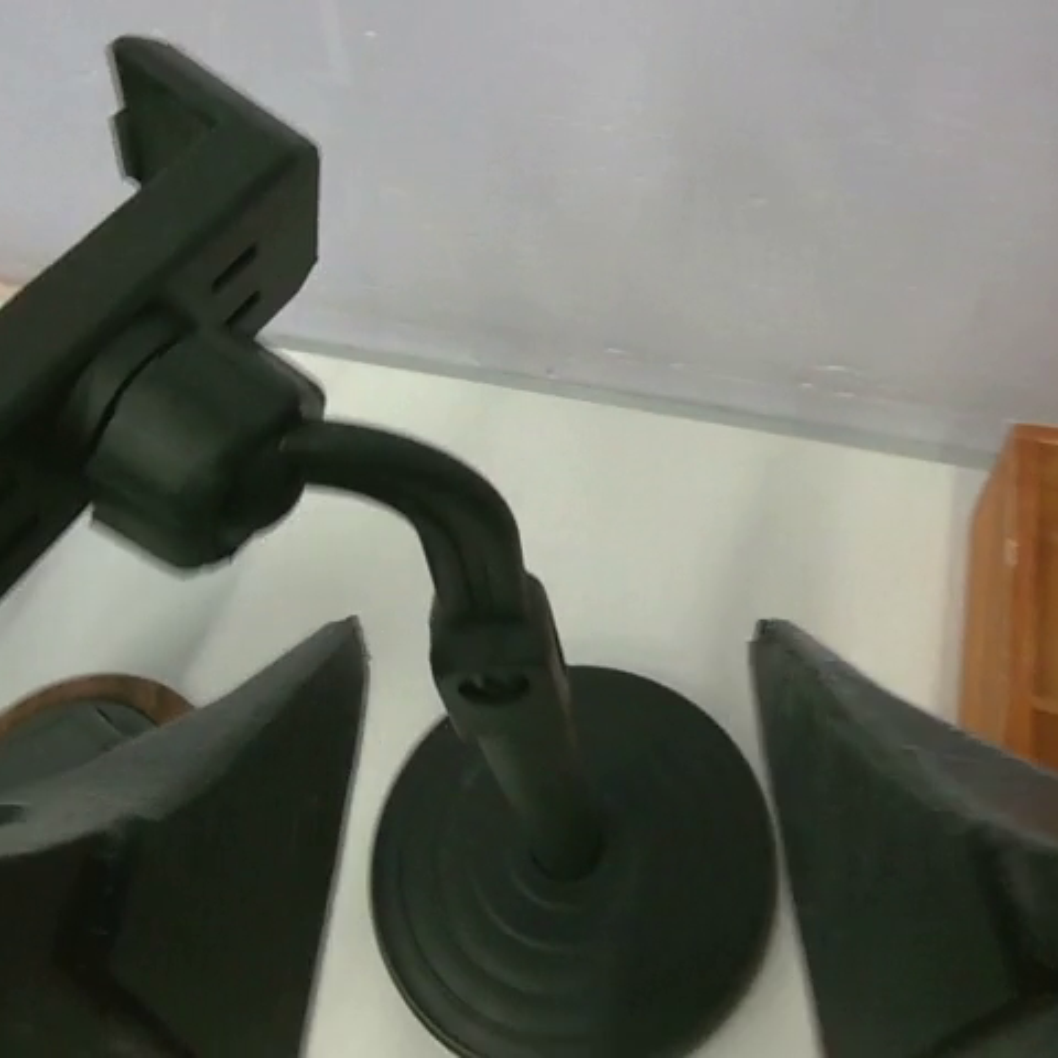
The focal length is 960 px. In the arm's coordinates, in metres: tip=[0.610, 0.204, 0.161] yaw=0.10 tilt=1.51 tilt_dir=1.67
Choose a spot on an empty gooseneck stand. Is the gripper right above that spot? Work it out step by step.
Empty gooseneck stand: at (459, 512)
Going straight down, the gripper lands at: (584, 819)
Error right in the image ≈ -0.009 m
Error up in the image ≈ -0.005 m, ignoring height (the point only appears above the landing spot because of the viewpoint)
Image right, in the arm's axes = (cos(yaw), sin(yaw)) = (cos(0.10), sin(0.10)) = (0.995, 0.100)
Image up, in the arm's axes = (-sin(yaw), cos(yaw)) = (-0.100, 0.995)
Move = error right · image right + error up · image up = -0.009 · (0.995, 0.100) + (-0.005) · (-0.100, 0.995) = (-0.008, -0.006) m
Goal = tip + move = (0.610, 0.204) + (-0.008, -0.006) = (0.602, 0.198) m
Distance to move = √((-0.008)² + (-0.006)²) = 0.010 m
Lined up (within 0.02 m)? 0.010 < 0.02, so yes
